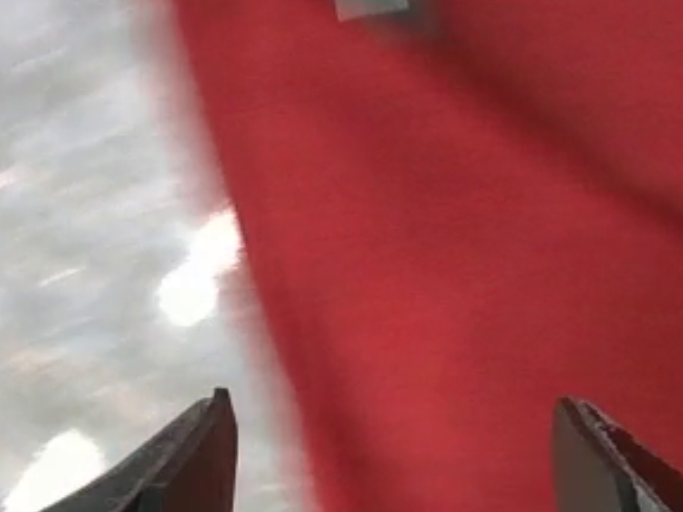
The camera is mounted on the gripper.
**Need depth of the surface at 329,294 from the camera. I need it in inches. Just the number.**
9.1

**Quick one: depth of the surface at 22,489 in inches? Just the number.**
11.0

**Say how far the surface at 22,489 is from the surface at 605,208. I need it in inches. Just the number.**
7.4

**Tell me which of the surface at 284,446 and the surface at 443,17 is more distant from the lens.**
surface at 284,446

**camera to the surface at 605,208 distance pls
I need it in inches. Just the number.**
8.3

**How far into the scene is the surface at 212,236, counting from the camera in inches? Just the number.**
9.7

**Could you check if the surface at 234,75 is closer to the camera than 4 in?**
Nope.

